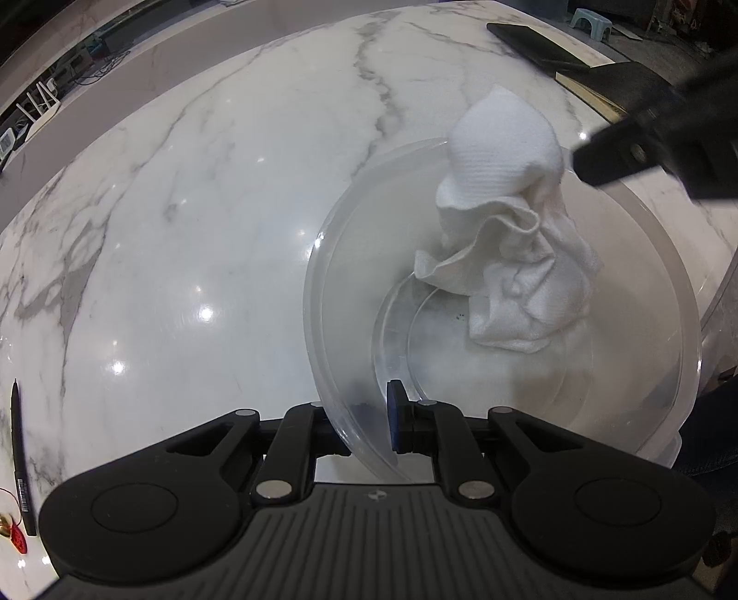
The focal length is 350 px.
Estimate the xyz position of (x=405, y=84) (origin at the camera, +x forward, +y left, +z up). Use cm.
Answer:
(27.3, -2.7, 20.8)

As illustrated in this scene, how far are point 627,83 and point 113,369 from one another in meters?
0.555

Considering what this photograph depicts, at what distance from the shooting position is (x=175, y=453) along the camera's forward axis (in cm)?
6.5

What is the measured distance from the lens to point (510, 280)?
13.8cm

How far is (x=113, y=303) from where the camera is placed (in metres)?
0.198

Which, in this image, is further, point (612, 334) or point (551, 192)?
point (612, 334)

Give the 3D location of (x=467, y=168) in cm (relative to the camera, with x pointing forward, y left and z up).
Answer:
(11.1, -3.2, 4.9)

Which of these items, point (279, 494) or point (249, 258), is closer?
point (279, 494)

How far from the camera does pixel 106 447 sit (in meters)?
0.156

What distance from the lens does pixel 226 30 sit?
12.01 inches

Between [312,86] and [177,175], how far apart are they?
0.152 meters

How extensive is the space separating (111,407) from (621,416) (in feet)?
1.013

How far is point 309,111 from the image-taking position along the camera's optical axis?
0.860 ft

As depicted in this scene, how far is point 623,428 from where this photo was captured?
14.5 cm

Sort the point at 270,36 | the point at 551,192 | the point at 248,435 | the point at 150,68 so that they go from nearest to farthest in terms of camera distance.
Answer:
the point at 248,435, the point at 551,192, the point at 150,68, the point at 270,36

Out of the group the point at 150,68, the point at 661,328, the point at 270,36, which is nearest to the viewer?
the point at 661,328

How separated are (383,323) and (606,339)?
0.130 meters

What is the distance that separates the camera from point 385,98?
0.863 ft

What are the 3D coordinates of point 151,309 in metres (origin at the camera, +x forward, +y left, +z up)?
(0.193, 0.148, -0.001)

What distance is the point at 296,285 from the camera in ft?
0.635

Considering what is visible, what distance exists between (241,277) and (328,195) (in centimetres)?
7.8

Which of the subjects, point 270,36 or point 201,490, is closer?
point 201,490

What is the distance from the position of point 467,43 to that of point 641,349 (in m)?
0.380
